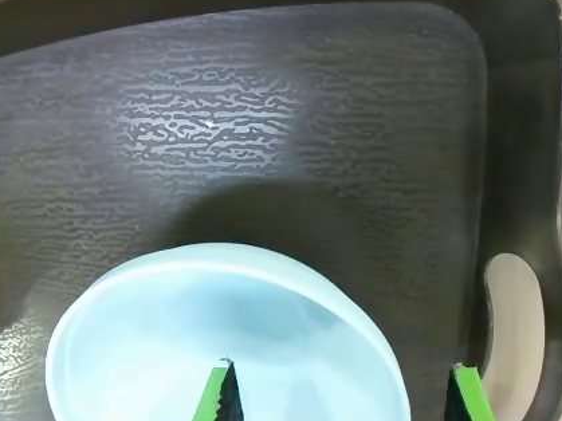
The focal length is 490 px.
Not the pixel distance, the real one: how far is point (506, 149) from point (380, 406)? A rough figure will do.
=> around 9 centimeters
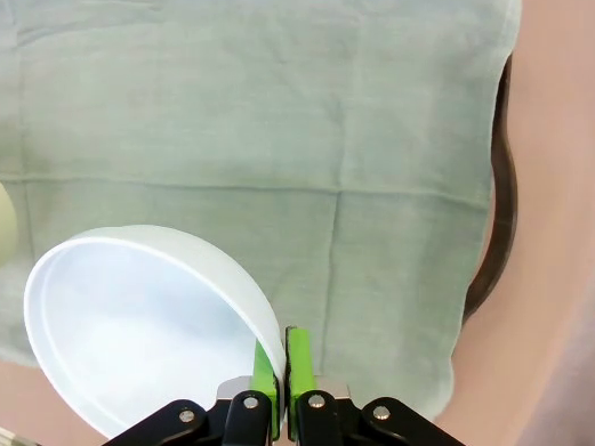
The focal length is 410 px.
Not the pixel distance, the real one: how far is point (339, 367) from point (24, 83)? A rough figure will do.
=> around 30 centimeters
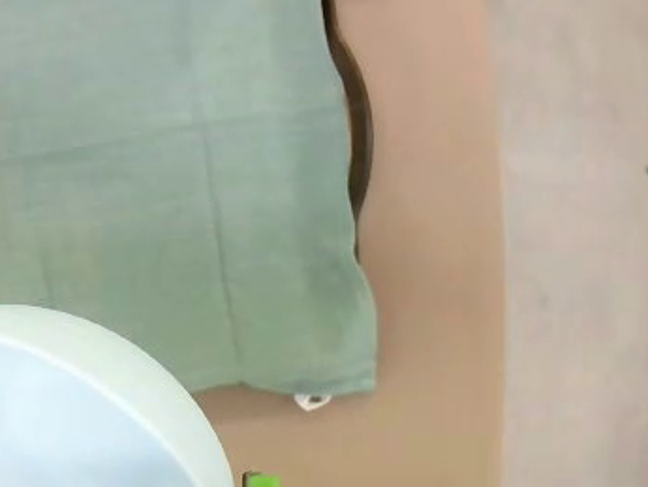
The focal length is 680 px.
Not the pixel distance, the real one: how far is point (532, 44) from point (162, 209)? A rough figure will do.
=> around 121 centimeters
